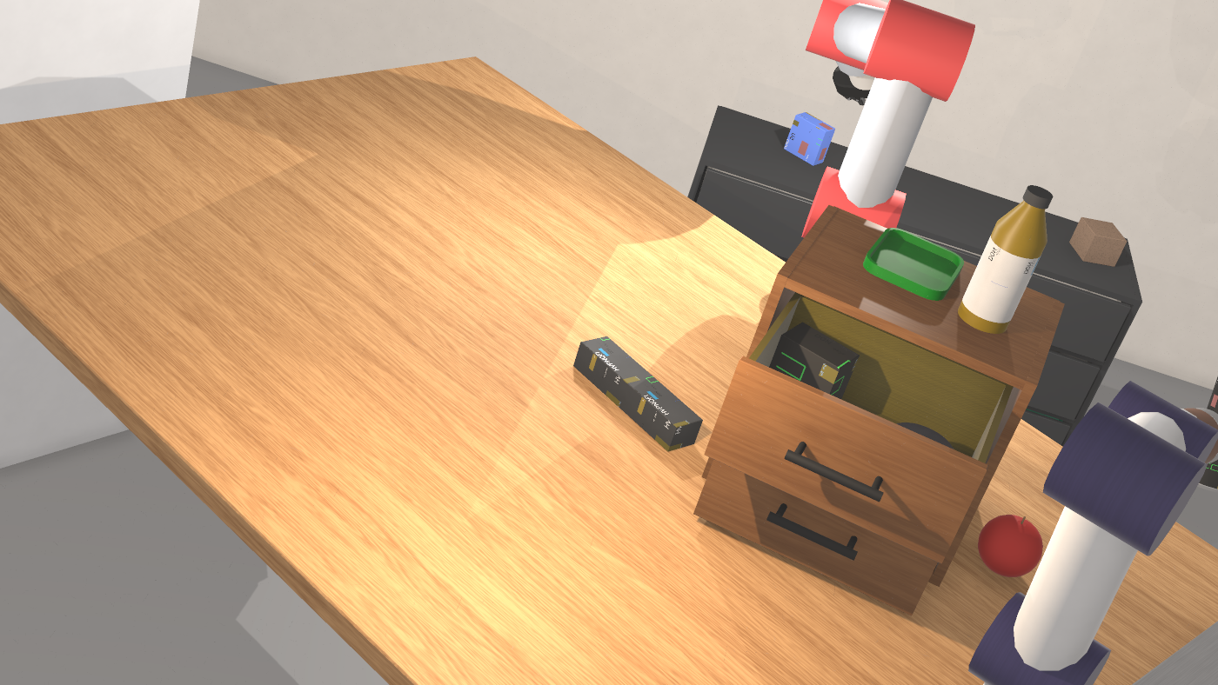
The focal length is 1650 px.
From this vantage point, how far off is the tray at (913, 263) (meters)? Answer: ~1.99 metres
What's the distance to the bottle at (1007, 264) from the camera position (meters)? Answer: ~1.85 metres
Distance between the spot at pixel (643, 416) and the box at (638, 393) please
(Unit: meters) Answer: ~0.03 metres
